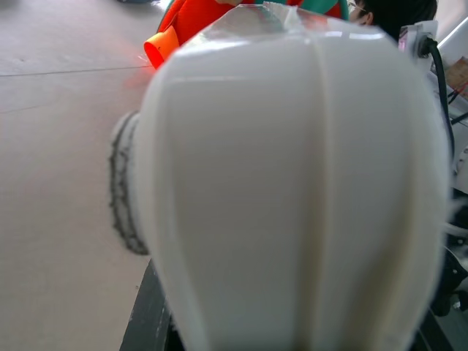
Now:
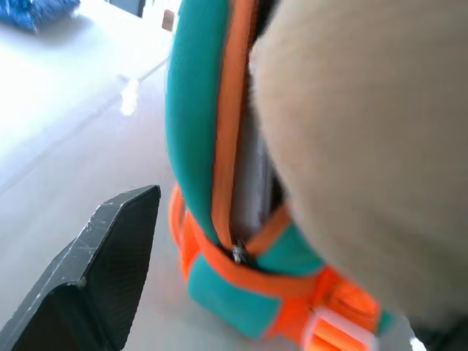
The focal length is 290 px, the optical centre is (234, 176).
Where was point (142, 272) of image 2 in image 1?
on the gripper
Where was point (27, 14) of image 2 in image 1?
out of view
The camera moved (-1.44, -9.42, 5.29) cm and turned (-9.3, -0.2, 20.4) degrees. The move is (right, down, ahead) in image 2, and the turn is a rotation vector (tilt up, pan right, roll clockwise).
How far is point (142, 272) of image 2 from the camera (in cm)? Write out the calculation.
Match in image 1: it moves with the camera, so can't triangulate
Estimated depth ~ 8.0 cm
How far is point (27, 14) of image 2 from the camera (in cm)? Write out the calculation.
Match in image 1: out of view, so can't triangulate
Estimated depth ~ 37.5 cm
